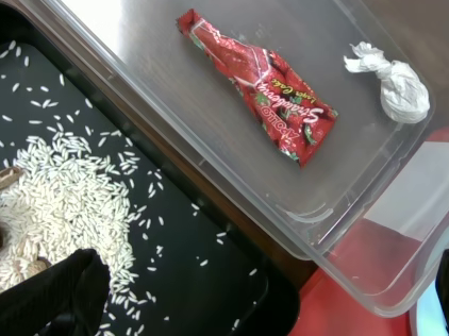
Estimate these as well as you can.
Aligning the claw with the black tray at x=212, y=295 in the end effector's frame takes 0.043 m left and 0.134 m down.
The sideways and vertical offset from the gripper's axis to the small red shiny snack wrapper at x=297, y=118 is 0.019 m right and 0.024 m down.
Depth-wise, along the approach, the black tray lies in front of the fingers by 0.105 m.
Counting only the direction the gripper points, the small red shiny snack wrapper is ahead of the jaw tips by 0.172 m.
